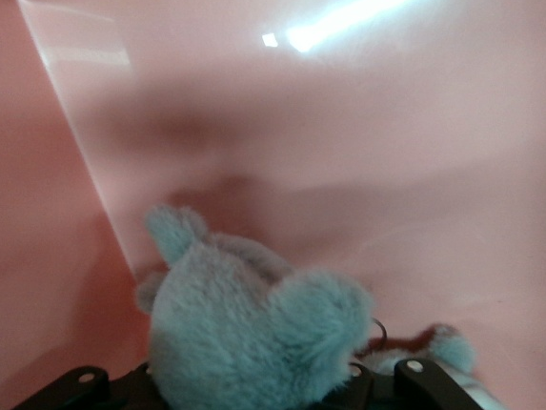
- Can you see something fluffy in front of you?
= Yes, there is a fluffy grey-blue plush in view.
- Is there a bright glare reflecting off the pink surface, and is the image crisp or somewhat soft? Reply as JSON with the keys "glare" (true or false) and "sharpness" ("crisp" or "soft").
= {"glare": true, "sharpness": "soft"}
- what is distance between the pink bin at column 362, row 142 and the surface at column 520, row 407
[meters] Number only.
= 0.180
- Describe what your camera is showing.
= A fluffy grey-blue plush toy sits between black gripper parts at the bottom of the view, against shiny pink surfaces, with another furry grey-blue piece at the lower right.
